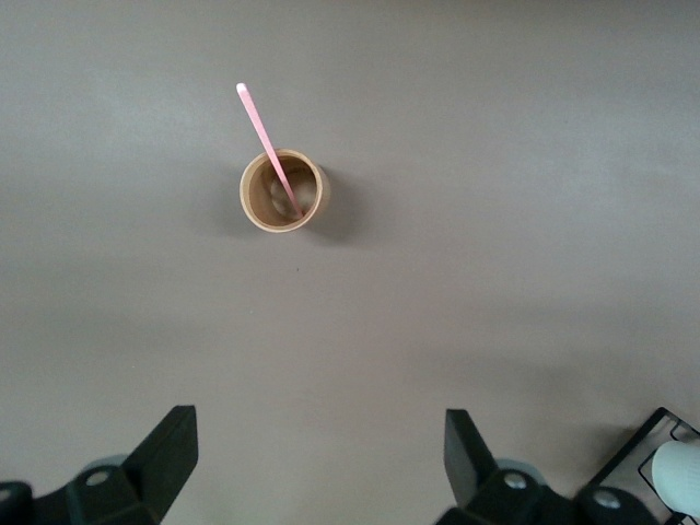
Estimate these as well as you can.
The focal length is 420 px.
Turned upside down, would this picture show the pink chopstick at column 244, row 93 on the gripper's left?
no
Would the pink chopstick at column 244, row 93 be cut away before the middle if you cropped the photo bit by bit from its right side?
no
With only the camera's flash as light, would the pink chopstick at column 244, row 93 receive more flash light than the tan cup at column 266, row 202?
yes
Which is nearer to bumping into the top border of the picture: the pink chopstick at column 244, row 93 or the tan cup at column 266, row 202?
the pink chopstick
